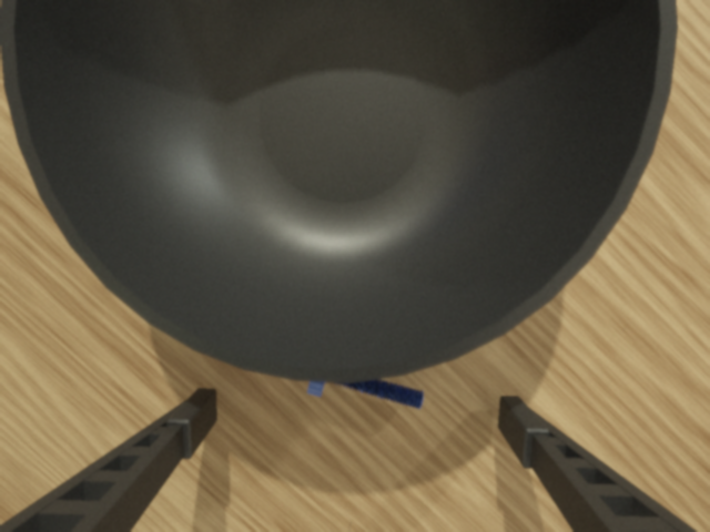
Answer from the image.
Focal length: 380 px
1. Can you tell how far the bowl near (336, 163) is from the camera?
Roughly 11.4 cm
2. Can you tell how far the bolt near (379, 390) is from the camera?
Roughly 11.6 cm
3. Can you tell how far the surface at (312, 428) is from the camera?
Roughly 12.8 cm
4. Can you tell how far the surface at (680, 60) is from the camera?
Roughly 11.0 cm
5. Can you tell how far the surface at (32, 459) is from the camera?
Roughly 13.4 cm
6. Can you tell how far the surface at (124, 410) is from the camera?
Roughly 13.1 cm
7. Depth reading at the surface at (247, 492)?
Roughly 13.2 cm
